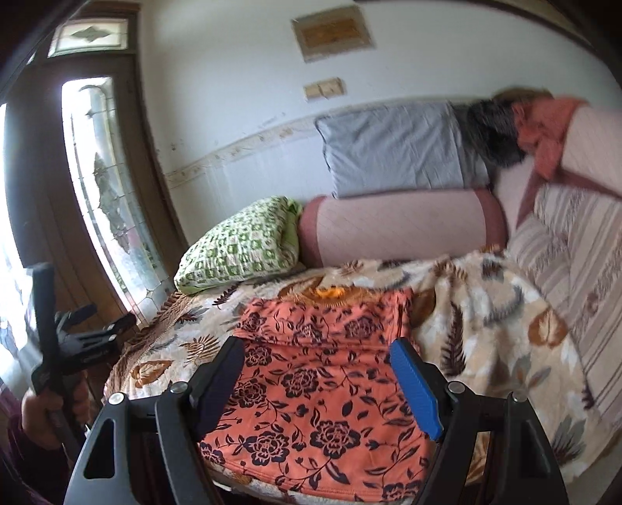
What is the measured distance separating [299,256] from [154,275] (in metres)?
0.884

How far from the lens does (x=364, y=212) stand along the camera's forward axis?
836 mm

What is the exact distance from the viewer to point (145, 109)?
93.2 cm

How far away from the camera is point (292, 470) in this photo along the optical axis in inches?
10.94

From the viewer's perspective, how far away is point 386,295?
2.027 feet

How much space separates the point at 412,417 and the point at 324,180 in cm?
99.2

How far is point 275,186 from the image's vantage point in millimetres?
1118

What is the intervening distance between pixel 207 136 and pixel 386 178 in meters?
0.987

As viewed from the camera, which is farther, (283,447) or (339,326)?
(339,326)

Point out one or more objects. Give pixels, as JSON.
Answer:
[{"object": "striped cushion", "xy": [575, 272]}]

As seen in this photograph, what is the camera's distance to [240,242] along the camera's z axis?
835mm

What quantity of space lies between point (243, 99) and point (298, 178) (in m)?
0.536

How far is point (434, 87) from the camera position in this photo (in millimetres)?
693

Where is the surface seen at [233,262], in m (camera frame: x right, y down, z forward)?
(-0.295, -0.043, 0.825)

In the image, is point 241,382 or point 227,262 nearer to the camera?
point 241,382

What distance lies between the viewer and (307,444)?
0.313m

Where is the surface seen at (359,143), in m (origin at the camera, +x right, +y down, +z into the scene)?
(0.174, -0.510, 0.822)

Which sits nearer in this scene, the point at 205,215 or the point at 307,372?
the point at 307,372
